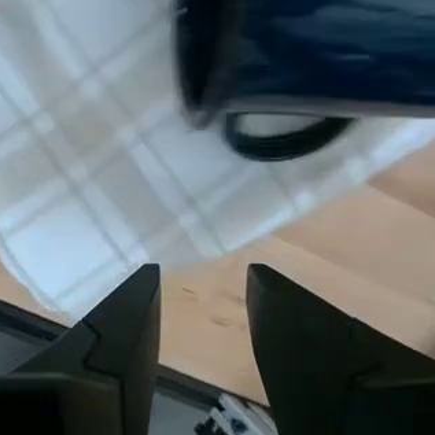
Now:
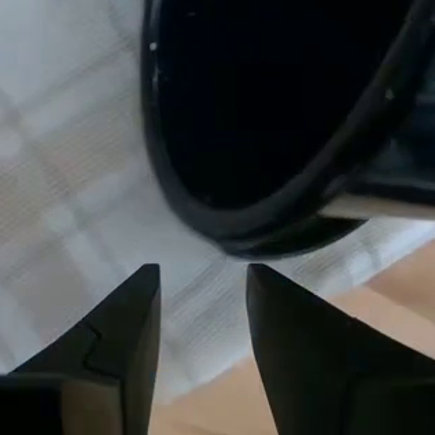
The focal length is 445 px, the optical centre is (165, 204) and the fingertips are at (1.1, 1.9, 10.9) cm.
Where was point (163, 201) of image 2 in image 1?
[190, 119]
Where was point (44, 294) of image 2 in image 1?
[118, 184]
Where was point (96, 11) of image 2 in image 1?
out of view
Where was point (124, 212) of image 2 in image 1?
[168, 128]
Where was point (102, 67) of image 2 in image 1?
[146, 31]
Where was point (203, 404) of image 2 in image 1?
[234, 265]
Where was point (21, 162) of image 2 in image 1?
[101, 99]
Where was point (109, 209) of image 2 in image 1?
[158, 127]
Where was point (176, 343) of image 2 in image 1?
[208, 219]
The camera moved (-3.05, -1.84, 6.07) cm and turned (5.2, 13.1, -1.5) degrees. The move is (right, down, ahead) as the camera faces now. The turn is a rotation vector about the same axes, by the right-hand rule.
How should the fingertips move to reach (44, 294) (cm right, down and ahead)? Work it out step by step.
In image 1: (118, 184)
Lens distortion: small
Without the rotation = (118, 184) rotated by (-5.2, -13.1, 1.5) degrees = (11, 222)
Shift in y = 222 - 294 = -72 px
Pixels from centre = 222 - 204 = 18 px
Depth = (focal length · move down - pixels from centre · move ahead) / shift = (445 · (-1.84) - 18 · 6.07) / (-72) = (-818.8 - 109.26) / (-72) = -928.06 / (-72) = 12.9 cm
Right of the camera = (x - centre x) · depth / focal length = (44 - 165) · 12.9 / 445 = -3.5 cm
Down from the camera = (y - centre y) · depth / focal length = (294 - 204) · 12.9 / 445 = 2.6 cm
Offset = (right, down, depth) - fingertips = (-3.5, 2.6, 12.9) - (1.1, 1.9, 10.9) = (-4.6, 0.7, 2.0) cm
Is that point where the fingertips would close? no
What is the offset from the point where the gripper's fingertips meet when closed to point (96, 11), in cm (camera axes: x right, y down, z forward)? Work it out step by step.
In image 1: out of view, so can't triangulate
Depth ≈ 12.3 cm
Right of the camera = (x - centre x) · depth / focal length = (96 - 165) · 12.3 / 445 = -1.9 cm
Down from the camera = (y - centre y) · depth / focal length = (11 - 204) · 12.3 / 445 = -5.3 cm
Offset = (right, down, depth) - fingertips = (-1.9, -5.3, 12.3) - (1.1, 1.9, 10.9) = (-3.0, -7.2, 1.4) cm
Is that point where the fingertips would close? no
